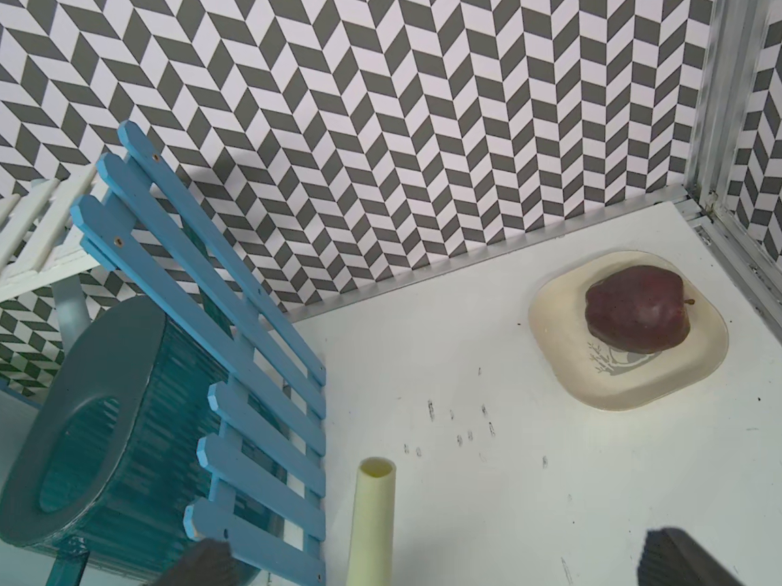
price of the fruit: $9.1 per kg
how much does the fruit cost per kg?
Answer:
the fruit costs $9.1 per kg.
In a straight line, how far is the dark red apple located at (636,308) from the fingertips? Use m.
Answer:
The dark red apple located at (636,308) lies roughly 0.348 metres from the fingertips.
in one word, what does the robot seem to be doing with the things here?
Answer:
grasping
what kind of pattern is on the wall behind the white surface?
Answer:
black and white zigzag
left or right of the jaws: the cream dish located at (558,301)
Answer:
Measured against the claw, the cream dish located at (558,301) lies right.
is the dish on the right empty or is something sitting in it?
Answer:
something's in it
